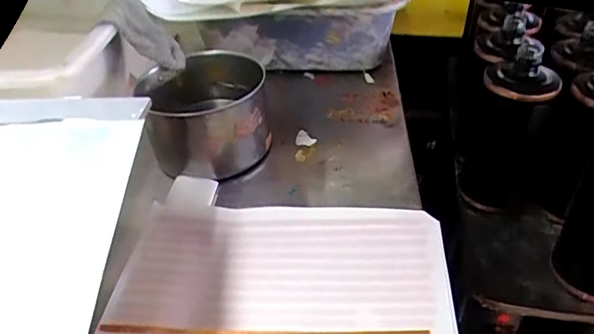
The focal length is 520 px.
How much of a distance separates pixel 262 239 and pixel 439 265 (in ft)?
0.531

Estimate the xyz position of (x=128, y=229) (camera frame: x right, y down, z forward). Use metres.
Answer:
(-0.164, 0.061, 0.505)

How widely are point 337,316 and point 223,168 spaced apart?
8.73 inches

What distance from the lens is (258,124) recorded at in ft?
1.844

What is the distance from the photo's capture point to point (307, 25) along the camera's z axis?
73.0cm

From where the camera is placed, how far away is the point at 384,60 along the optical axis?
2.450 ft

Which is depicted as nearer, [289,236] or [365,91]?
[289,236]

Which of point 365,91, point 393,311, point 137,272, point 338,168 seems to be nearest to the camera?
point 393,311

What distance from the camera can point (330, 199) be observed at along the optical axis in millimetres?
535

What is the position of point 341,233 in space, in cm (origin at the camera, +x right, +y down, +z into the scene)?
(4.2, 6.2, 48.1)

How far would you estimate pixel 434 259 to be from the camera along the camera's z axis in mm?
442

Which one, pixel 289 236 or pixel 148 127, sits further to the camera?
pixel 148 127

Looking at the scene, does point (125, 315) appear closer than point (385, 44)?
Yes

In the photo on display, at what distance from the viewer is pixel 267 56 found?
750 mm

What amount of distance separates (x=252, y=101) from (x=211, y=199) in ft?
0.360

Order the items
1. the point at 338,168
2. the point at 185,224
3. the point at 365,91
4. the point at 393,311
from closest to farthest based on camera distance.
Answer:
the point at 393,311, the point at 185,224, the point at 338,168, the point at 365,91

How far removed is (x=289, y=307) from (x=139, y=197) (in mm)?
222

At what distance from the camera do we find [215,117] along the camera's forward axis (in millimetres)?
534

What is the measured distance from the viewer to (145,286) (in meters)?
0.446

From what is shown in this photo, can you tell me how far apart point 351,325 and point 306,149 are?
0.245 metres

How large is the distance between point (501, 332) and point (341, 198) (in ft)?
0.874

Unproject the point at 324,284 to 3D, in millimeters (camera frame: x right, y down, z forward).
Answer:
(23, 99, 439)

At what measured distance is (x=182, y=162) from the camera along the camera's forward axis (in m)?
0.557
